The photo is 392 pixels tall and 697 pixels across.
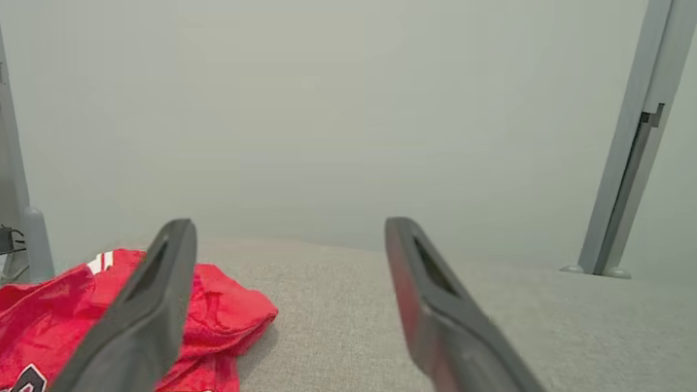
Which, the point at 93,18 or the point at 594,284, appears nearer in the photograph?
the point at 594,284

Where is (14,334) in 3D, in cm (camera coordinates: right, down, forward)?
(-17.3, 7.2, 23.8)

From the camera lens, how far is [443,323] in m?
0.078

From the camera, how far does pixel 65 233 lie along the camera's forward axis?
0.843 m

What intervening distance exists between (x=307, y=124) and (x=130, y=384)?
0.680 meters

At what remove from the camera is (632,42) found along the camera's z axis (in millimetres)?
662

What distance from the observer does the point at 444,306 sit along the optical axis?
0.080 m

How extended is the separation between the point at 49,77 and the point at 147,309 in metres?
0.817

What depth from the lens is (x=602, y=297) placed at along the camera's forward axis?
458 millimetres

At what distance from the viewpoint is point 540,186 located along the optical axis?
0.746m

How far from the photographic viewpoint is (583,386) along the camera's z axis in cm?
33.1

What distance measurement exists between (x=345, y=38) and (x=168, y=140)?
32.7 centimetres

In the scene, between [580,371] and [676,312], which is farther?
[676,312]

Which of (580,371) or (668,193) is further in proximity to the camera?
(668,193)

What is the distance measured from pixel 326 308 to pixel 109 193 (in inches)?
22.66

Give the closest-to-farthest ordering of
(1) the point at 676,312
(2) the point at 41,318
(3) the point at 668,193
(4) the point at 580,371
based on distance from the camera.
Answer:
1. (2) the point at 41,318
2. (4) the point at 580,371
3. (1) the point at 676,312
4. (3) the point at 668,193

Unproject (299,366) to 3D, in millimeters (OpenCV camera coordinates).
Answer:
(-33, 113, 329)

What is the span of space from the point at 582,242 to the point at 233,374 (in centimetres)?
63.5

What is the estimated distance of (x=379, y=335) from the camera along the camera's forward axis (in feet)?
1.202

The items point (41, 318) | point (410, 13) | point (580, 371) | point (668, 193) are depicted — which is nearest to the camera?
point (41, 318)

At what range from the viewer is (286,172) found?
76.8cm

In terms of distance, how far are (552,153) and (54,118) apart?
78.3 centimetres

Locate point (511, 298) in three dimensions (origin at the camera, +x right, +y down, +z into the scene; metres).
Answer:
(0.139, 0.087, 0.438)
